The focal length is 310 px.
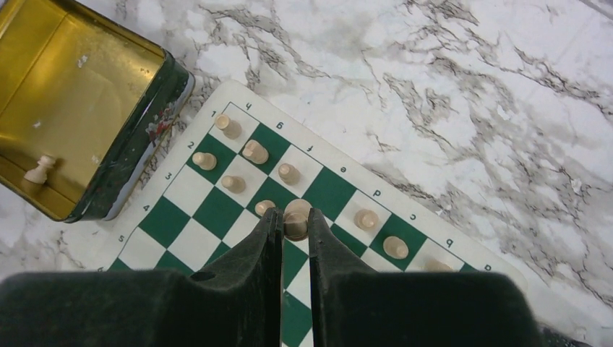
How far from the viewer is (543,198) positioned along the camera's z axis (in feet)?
0.89

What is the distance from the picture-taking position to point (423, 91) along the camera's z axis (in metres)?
0.29

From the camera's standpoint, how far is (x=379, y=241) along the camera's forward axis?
277mm

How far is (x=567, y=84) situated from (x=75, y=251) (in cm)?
48.9

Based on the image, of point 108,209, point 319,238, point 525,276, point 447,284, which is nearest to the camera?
point 447,284

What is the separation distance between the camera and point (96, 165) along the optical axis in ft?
1.02

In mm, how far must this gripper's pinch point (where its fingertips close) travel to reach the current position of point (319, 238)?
48

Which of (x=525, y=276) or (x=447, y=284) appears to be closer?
(x=447, y=284)

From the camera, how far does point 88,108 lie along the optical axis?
0.32 metres

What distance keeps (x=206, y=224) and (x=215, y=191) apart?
0.03 meters

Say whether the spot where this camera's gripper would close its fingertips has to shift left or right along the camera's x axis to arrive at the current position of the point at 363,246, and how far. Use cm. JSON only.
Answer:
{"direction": "right", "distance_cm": 5.4}

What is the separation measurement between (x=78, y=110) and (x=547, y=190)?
0.46m

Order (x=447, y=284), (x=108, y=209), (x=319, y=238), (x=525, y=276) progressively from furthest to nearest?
(x=108, y=209) > (x=525, y=276) > (x=319, y=238) > (x=447, y=284)

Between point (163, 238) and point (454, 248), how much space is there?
265 mm

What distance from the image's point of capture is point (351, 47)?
30.3 cm

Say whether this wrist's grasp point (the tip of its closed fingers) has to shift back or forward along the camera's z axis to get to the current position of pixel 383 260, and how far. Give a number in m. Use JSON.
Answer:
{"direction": "forward", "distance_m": 0.126}

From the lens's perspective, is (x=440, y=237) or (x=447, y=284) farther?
(x=440, y=237)

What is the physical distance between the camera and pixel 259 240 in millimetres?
101

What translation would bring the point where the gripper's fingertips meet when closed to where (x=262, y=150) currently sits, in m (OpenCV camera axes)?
(-0.035, -0.041, 0.126)

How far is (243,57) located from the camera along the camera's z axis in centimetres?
31.3

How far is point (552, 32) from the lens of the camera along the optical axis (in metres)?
0.29

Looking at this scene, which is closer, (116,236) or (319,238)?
(319,238)

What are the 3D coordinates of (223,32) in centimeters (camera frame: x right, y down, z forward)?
(-8.7, -14.5, 31.8)

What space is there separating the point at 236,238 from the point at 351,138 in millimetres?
141

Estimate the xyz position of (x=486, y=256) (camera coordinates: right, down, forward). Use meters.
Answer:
(0.153, 0.069, 0.267)

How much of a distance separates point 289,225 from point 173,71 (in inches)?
8.47

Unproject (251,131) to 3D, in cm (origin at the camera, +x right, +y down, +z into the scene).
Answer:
(-5.4, -4.2, 30.0)
